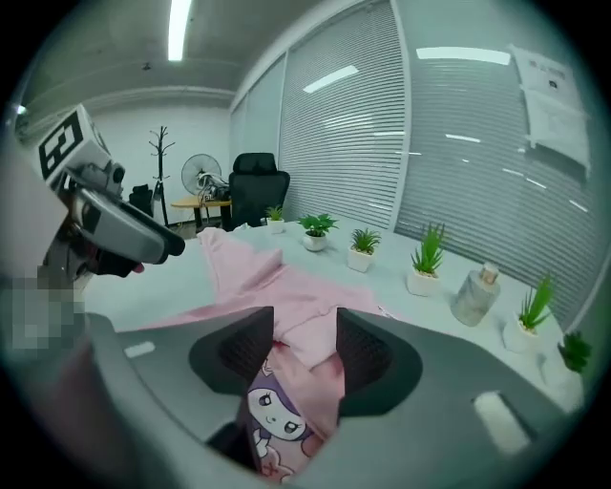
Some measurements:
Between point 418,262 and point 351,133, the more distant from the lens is point 351,133.
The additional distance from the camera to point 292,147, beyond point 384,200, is 433 mm.
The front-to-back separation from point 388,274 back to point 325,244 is 84 mm.
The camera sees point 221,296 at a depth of 206 mm.
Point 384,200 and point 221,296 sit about 740 mm from each other.
